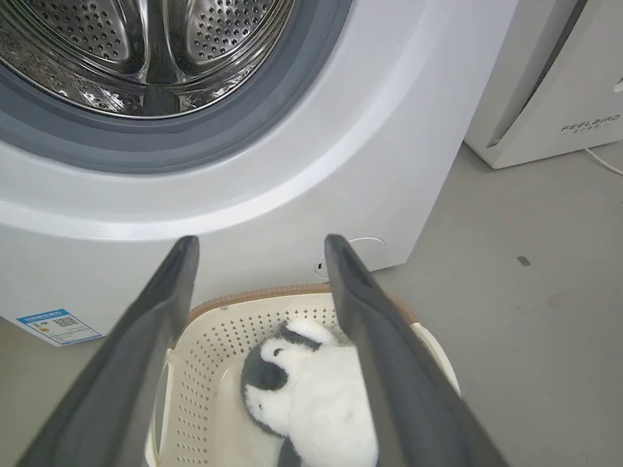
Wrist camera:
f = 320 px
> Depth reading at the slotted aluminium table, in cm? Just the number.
No slotted aluminium table in view
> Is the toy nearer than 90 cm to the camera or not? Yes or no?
Yes
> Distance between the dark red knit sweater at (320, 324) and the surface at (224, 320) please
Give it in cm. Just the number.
Not in this picture
